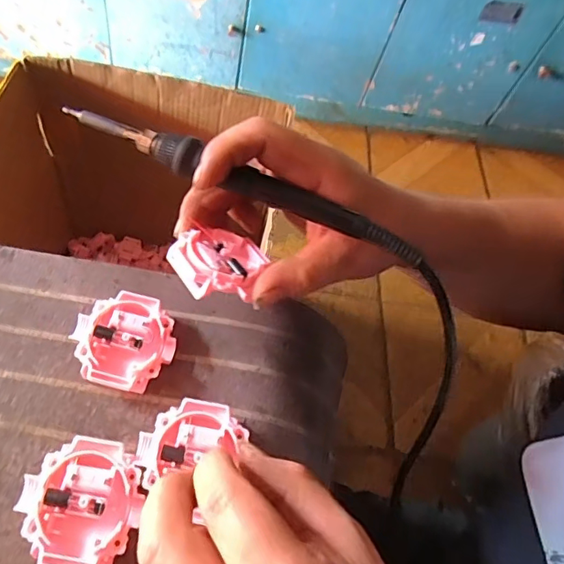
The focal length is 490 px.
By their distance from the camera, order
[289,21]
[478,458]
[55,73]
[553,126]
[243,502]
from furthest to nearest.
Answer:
[553,126] → [289,21] → [478,458] → [55,73] → [243,502]

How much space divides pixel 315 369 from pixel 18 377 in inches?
6.83

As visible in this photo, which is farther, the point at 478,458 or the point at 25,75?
the point at 478,458

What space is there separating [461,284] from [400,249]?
0.413ft

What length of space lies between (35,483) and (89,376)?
0.172ft

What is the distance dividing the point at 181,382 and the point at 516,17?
1177 millimetres

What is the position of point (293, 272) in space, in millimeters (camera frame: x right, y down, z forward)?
(4, -6, 245)

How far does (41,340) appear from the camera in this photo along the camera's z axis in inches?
10.51

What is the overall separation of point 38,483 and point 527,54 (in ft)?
4.29

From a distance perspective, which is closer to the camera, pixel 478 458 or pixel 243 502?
pixel 243 502

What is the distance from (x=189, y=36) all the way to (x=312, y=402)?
1.06 m

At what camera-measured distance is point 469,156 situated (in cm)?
137.1

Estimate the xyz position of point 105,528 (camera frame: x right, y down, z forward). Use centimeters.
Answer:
(-8.0, 10.9, 22.4)

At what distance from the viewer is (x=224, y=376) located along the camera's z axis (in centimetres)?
27.6

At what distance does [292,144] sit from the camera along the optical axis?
0.781 feet

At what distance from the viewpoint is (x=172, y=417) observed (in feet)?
0.82

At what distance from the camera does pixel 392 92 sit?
4.078 feet

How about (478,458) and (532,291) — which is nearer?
(532,291)

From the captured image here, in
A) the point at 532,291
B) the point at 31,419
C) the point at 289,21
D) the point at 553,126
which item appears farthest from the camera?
the point at 553,126

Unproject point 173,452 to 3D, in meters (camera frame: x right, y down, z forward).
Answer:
(-0.054, 0.081, 0.242)

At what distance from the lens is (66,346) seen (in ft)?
0.88

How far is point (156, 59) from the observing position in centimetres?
116.2

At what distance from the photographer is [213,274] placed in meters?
0.24
